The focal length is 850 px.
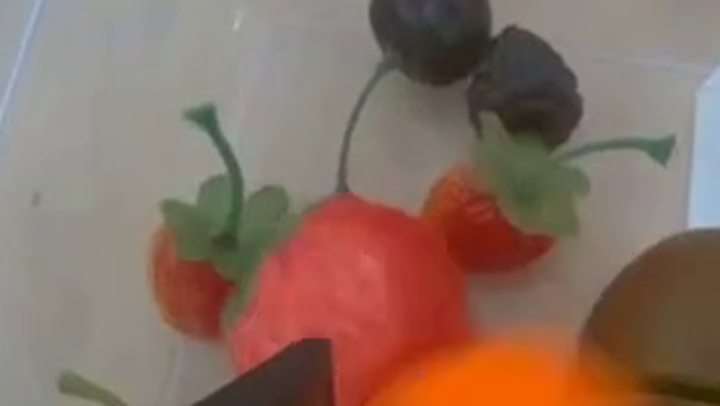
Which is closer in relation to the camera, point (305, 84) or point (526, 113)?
point (526, 113)

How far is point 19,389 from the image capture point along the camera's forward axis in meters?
0.190

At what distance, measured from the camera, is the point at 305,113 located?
7.82 inches

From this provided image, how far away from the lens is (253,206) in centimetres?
18.7

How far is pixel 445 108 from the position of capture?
0.191 meters

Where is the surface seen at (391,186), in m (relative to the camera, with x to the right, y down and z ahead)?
(0.007, -0.004, 0.188)

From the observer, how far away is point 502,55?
6.94 inches

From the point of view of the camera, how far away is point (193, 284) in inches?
7.04

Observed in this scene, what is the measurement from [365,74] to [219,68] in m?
0.035

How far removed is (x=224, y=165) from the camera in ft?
0.648

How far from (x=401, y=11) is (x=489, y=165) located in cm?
4.0

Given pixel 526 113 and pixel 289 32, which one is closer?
pixel 526 113

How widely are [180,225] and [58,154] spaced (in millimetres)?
44

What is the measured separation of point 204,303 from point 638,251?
0.300 ft

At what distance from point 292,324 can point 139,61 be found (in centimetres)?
10.3

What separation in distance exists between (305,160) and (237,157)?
0.051 ft

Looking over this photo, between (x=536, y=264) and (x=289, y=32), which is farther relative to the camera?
(x=289, y=32)

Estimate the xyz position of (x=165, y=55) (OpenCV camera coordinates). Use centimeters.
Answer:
(-4.6, -3.5, 21.1)

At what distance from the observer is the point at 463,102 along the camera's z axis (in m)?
0.191

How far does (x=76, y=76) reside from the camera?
0.215 meters

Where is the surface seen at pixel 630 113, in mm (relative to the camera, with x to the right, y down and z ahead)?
(60, -20, 182)
